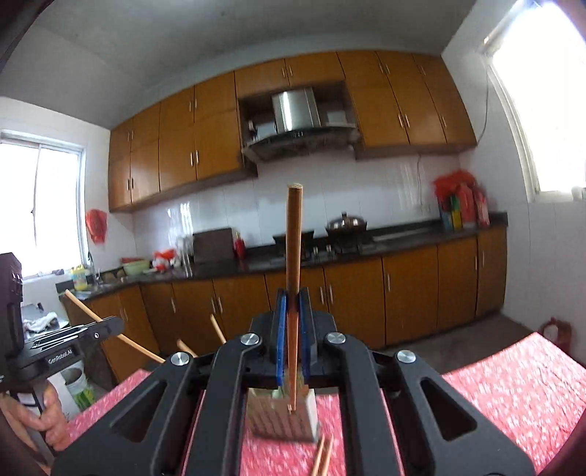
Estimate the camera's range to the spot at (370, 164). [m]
~1.8 m
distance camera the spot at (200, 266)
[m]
~1.8 m
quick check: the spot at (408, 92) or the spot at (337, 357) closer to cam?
The spot at (337, 357)
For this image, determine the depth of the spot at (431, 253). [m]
~1.3 m
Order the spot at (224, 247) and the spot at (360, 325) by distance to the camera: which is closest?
The spot at (360, 325)
